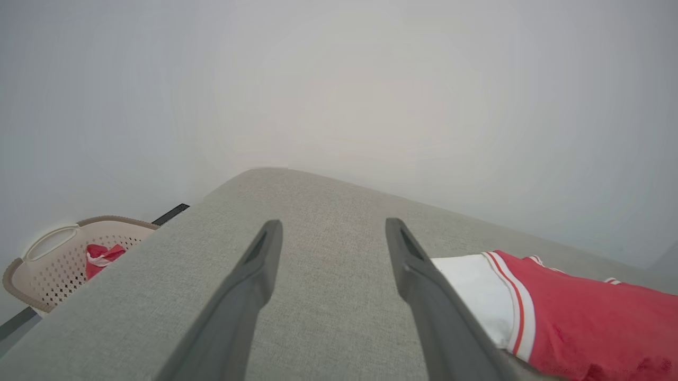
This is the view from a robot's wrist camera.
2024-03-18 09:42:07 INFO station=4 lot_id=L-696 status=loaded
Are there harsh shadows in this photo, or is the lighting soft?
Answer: The lighting is soft and fairly even, with no harsh shadows.
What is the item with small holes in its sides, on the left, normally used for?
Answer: It is normally used for holding or carrying things such as laundry.
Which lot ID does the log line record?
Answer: The log line records lot ID L-696.
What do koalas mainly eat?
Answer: Koalas mainly eat eucalyptus leaves.
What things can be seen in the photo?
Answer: Grey surface, red and white fabric, basket, gripper fingers, pale wall
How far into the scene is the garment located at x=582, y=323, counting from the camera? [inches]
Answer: 8.2
